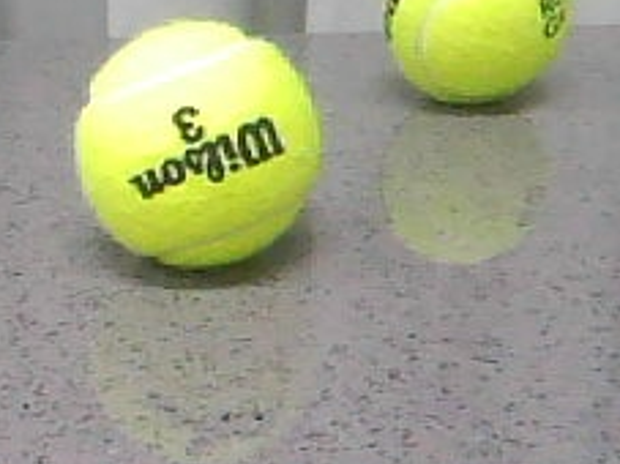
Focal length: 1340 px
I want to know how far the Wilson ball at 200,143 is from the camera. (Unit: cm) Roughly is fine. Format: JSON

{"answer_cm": 36}

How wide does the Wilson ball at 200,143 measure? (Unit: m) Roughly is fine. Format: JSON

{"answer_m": 0.07}

